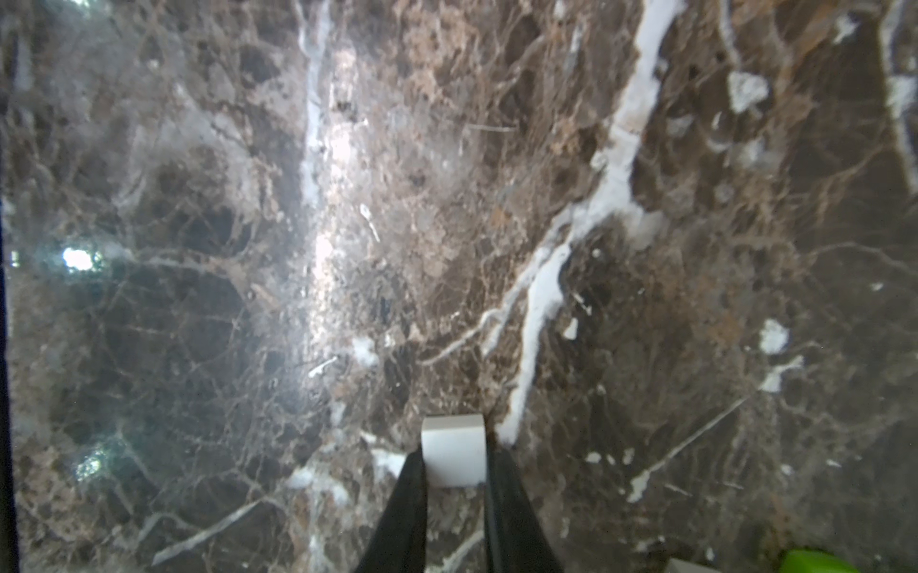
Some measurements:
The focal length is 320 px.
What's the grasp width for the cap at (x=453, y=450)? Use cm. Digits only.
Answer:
1.8
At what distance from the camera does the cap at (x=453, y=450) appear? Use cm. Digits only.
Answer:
9.1
